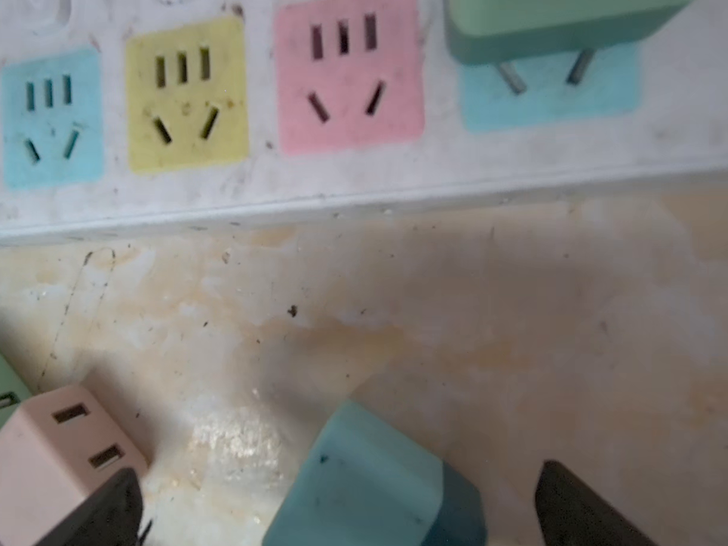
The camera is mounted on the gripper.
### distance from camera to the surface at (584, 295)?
About 11.7 cm

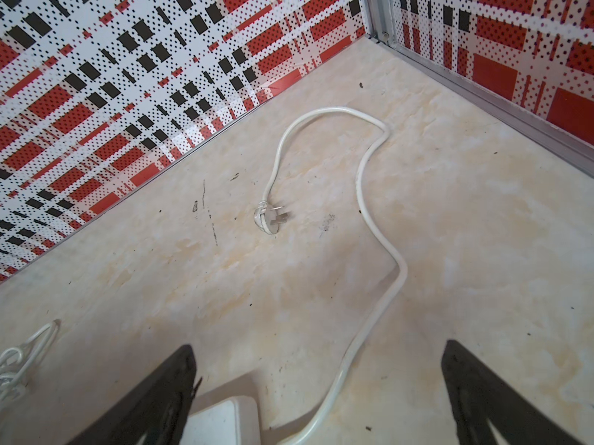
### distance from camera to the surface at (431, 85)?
About 30.9 cm

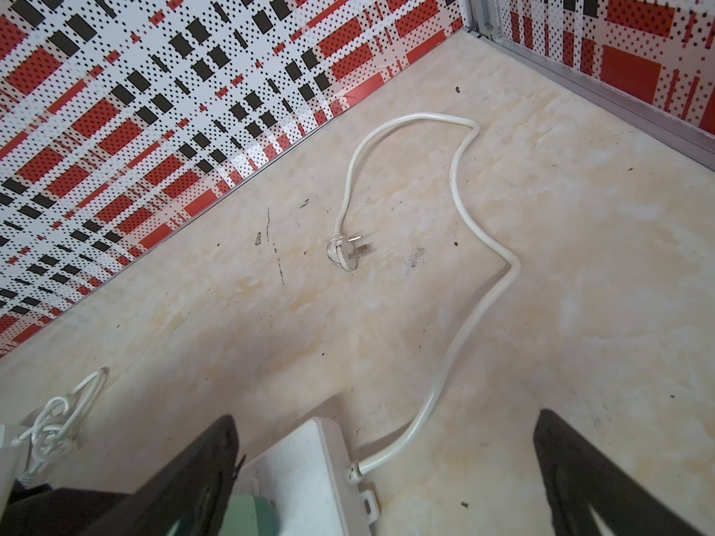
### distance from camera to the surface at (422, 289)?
About 25.2 cm

